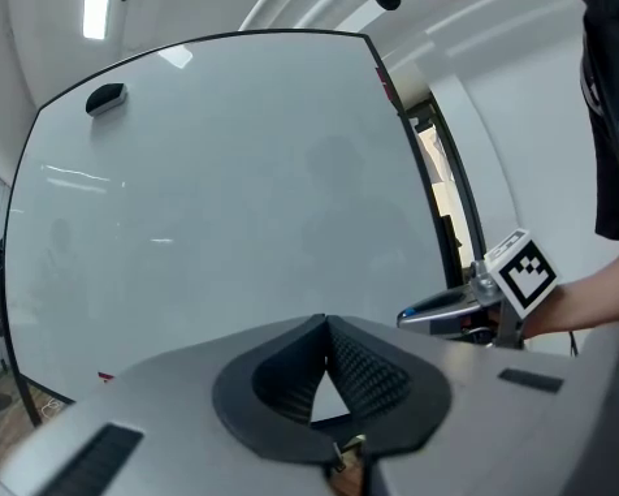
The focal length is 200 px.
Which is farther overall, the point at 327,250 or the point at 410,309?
the point at 327,250

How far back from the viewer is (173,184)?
0.987ft

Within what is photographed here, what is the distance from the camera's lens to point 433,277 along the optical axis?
0.326 metres

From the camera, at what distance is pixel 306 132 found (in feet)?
1.070

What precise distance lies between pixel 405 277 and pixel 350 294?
4.05 inches

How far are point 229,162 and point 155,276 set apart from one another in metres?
0.234

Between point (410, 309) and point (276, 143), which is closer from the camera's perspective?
point (410, 309)

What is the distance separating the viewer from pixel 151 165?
0.297 metres

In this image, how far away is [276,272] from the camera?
31.0 cm

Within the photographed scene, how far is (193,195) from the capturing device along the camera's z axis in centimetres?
30.4

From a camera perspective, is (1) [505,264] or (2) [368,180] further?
(2) [368,180]

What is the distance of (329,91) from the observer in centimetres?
33.6

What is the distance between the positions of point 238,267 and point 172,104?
1.228 ft

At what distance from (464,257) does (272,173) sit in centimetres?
87.4

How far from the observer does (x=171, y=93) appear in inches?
12.05

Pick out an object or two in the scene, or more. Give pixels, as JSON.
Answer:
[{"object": "dark eraser", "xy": [104, 98]}]

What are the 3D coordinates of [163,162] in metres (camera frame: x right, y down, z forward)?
(-0.277, -0.150, 0.300)

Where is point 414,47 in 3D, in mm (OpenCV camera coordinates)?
(406, -778, 466)
